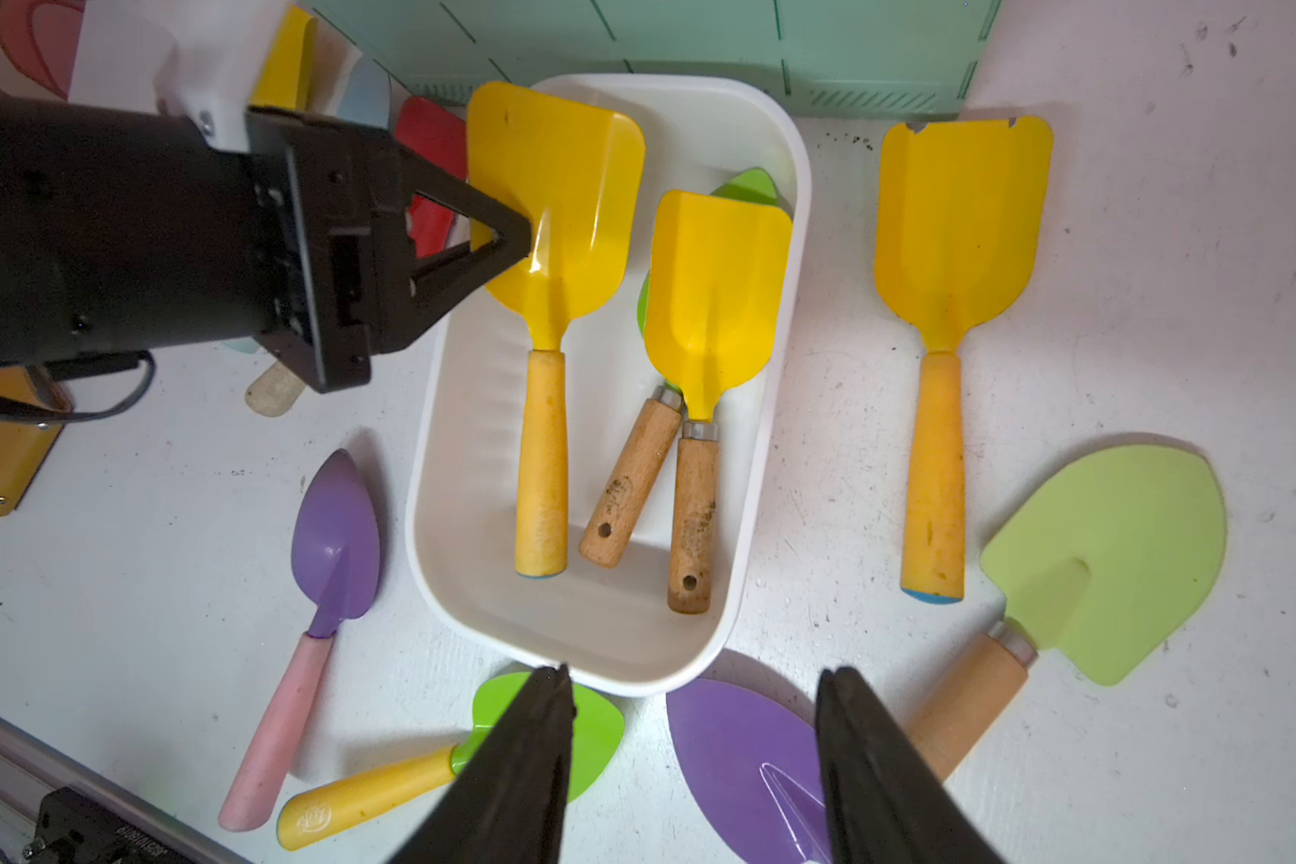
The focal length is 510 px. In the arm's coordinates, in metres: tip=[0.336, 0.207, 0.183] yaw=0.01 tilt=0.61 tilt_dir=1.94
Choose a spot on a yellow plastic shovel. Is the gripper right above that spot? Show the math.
Yellow plastic shovel: at (554, 159)
Where the gripper would land: (787, 549)
Offset right in the picture ≈ -0.092 m
Offset up in the picture ≈ 0.164 m
Picture right, in the arm's axes = (cos(yaw), sin(yaw)) = (cos(0.01), sin(0.01)) = (1.000, 0.010)
Picture up, in the arm's axes = (-sin(yaw), cos(yaw)) = (-0.010, 1.000)
Move = offset right × picture right + offset up × picture up = -0.092 × (1.000, 0.010) + 0.164 × (-0.010, 1.000) = (-0.094, 0.163) m
Goal = tip + move = (0.336, 0.207) + (-0.094, 0.163) = (0.242, 0.370) m
Distance to move = √((-0.094)² + 0.163²) = 0.188 m
Lined up (within 0.02 m)? 0.188 ≥ 0.02, so no
